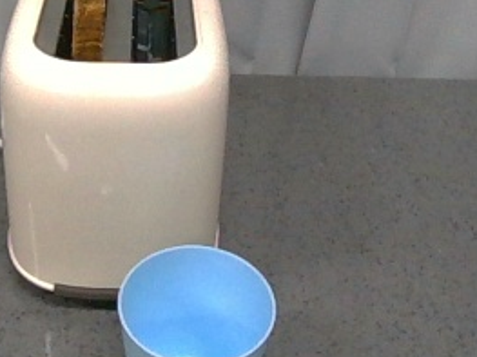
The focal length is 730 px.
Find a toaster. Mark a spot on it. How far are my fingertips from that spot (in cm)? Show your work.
Where the fingertips would meet: at (252, 255), depth ~ 10.2 cm
Toaster: at (113, 140), depth ~ 38.1 cm
Forward = object depth - fingertip depth = 38.1 - 10.2 = 27.9 cm
Right of the fingertips ~ -4.5 cm
Down from the fingertips ~ -1.0 cm
Straight-line distance = sqrt(forward**2 + right**2 + down**2) = sqrt(27.9**2 + (-4.5)**2 + (-1.0)**2) = 28.3 cm
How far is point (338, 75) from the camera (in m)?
0.717
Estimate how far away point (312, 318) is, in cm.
45.6
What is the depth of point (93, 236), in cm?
41.6
